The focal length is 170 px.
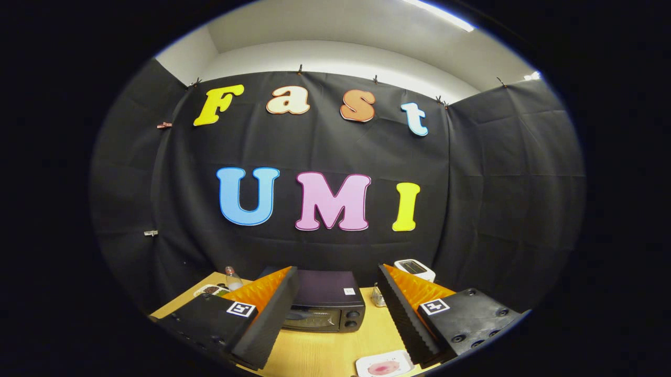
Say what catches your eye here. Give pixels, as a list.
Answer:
- wooden counter [320,356]

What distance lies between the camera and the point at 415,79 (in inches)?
45.26

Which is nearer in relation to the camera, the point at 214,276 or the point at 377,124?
the point at 214,276

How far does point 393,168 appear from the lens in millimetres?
906

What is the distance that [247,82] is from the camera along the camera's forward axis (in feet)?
2.515

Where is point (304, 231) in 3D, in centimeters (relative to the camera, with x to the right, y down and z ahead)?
(-17.0, 19.7, 78.8)

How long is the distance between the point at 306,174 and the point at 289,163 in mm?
112

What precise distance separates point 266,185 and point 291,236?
0.302m

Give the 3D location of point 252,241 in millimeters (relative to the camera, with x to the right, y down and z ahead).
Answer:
(-430, 260, 737)

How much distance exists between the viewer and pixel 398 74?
1115mm

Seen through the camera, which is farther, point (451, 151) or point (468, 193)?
point (451, 151)

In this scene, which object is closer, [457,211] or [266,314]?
[266,314]

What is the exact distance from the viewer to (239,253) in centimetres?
71.8

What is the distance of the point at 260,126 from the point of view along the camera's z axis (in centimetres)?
77.9

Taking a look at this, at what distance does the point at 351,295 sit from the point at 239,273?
2.161 feet

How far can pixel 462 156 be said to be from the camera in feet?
3.160

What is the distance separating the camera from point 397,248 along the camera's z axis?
87.2 centimetres

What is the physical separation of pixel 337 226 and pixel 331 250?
5.47 inches
